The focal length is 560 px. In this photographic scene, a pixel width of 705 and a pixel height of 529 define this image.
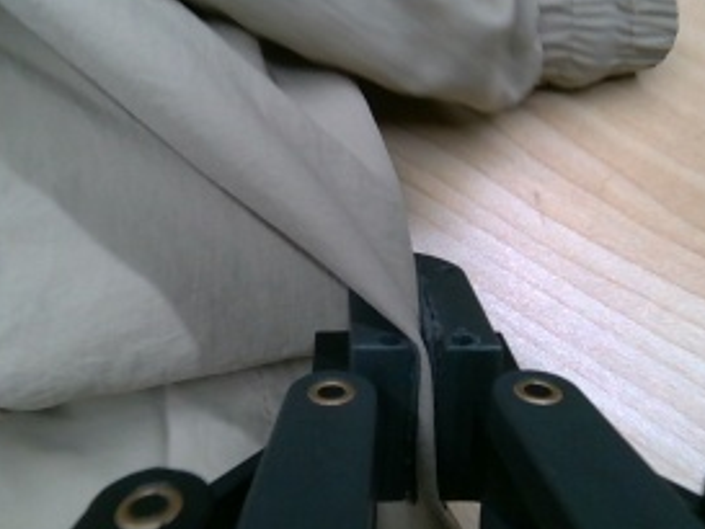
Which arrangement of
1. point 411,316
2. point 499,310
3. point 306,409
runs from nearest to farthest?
point 306,409, point 411,316, point 499,310

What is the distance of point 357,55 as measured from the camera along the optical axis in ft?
0.391

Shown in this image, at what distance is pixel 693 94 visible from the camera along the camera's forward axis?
0.541 feet

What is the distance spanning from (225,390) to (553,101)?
123 millimetres

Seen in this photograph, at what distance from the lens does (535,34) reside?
0.463ft

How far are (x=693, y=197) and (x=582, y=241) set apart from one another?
0.115ft

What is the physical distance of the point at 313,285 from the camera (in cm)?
10.2

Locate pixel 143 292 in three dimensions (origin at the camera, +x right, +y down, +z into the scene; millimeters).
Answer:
(-40, 5, 108)

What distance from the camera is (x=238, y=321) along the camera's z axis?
0.103 metres

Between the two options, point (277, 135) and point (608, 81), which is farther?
point (608, 81)

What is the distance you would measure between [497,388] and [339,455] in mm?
23

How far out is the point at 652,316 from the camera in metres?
0.134

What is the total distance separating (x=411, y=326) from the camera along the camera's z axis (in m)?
0.085

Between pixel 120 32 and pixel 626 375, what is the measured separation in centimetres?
12.5

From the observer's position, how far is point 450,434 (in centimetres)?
7.8

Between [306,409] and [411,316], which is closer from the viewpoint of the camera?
[306,409]

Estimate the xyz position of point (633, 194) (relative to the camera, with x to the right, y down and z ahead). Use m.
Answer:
(0.075, -0.019, 0.149)
